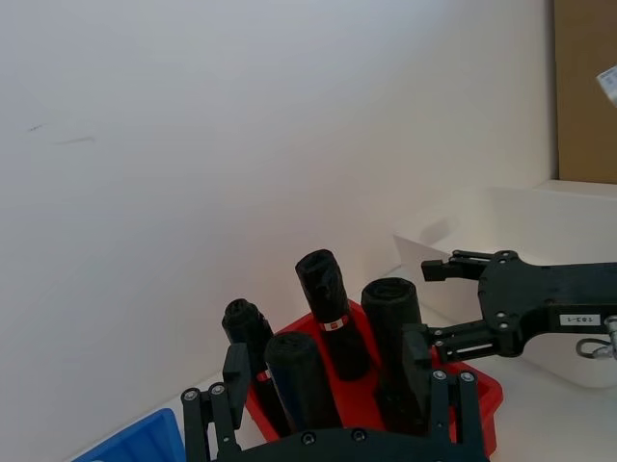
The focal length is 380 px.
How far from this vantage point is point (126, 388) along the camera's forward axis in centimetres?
48.5

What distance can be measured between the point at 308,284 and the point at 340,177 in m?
0.239

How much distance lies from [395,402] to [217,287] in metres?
0.283

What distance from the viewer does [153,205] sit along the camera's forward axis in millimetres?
464

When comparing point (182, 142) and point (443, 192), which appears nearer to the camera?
point (182, 142)

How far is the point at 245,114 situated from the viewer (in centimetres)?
50.0

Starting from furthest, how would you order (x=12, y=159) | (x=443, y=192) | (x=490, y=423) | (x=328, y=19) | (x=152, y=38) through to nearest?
(x=443, y=192) → (x=328, y=19) → (x=152, y=38) → (x=12, y=159) → (x=490, y=423)

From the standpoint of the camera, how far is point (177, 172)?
1.548ft

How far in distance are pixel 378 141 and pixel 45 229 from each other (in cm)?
46.7

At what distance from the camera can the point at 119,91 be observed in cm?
42.7

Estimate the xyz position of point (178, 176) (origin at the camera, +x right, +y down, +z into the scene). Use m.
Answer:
(-0.164, -0.062, 0.473)

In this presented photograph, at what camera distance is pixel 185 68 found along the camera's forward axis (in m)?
0.456

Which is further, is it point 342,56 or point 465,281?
point 342,56

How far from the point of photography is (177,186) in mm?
474

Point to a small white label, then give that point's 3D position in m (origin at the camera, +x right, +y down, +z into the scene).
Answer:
(582, 318), at (0.163, 0.055, 0.225)

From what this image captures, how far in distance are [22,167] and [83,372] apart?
9.82 inches

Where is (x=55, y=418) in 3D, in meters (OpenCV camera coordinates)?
(-0.305, 0.230, 0.450)

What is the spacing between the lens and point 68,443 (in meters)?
0.462
